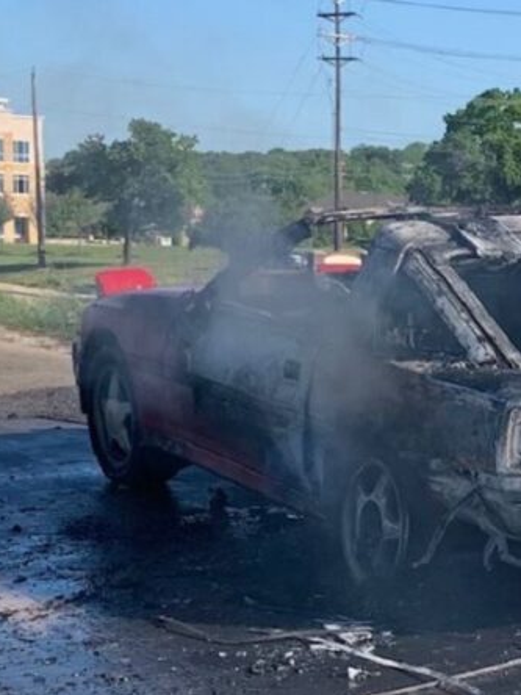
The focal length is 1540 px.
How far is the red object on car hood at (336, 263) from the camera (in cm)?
830.5
